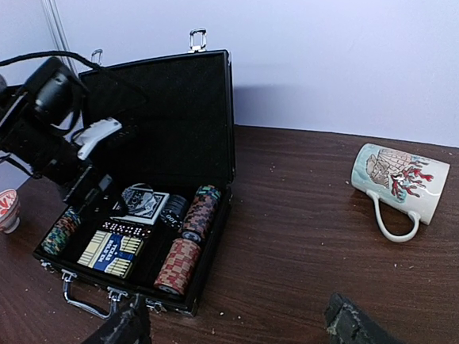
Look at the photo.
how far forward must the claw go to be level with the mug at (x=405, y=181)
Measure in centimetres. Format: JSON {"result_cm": 21.9}
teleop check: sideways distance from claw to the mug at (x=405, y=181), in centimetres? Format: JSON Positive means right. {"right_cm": 23.1}
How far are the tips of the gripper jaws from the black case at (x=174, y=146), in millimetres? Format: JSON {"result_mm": 371}
